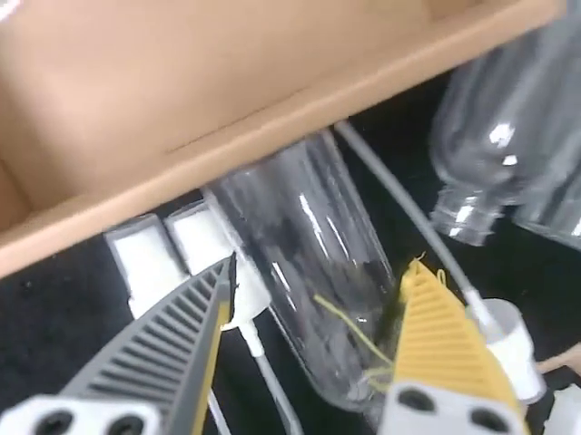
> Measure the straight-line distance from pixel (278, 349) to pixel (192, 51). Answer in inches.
4.7 inches.
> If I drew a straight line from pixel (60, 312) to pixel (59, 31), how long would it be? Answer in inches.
4.0 inches.
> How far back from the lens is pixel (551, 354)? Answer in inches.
7.0 inches.
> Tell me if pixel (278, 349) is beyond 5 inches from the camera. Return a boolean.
True
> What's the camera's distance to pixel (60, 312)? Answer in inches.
6.3 inches.
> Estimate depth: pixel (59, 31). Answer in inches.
5.6 inches.
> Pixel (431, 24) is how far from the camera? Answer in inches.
5.4 inches.
